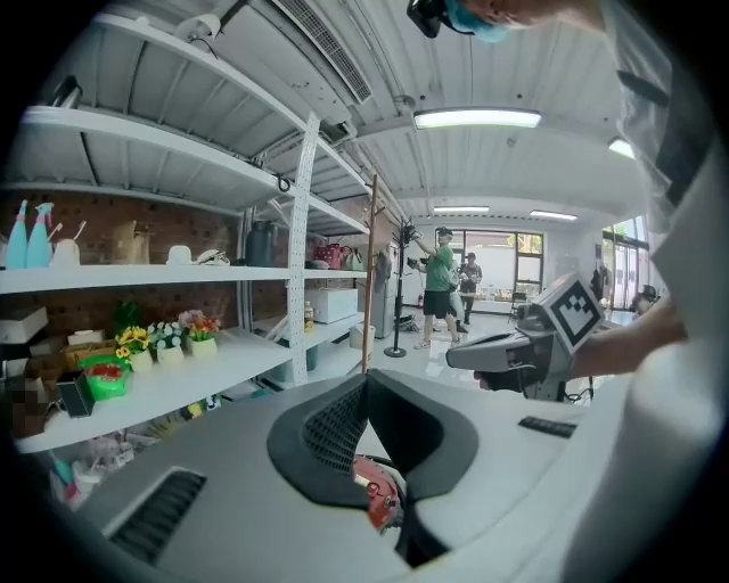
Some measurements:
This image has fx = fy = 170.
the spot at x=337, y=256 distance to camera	54 in
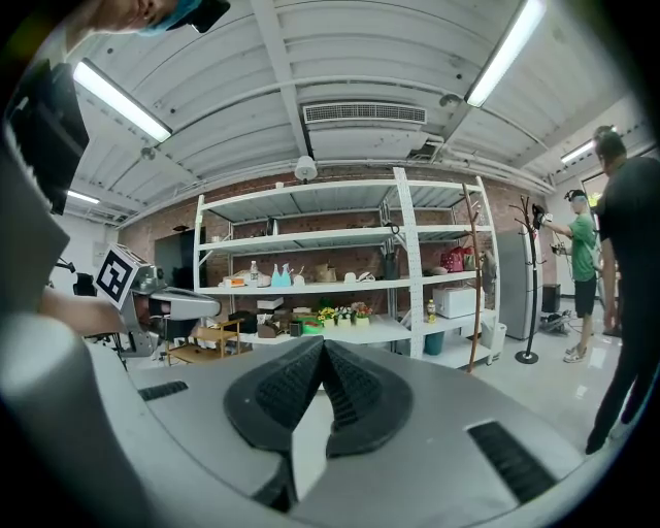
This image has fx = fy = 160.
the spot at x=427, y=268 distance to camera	68 in
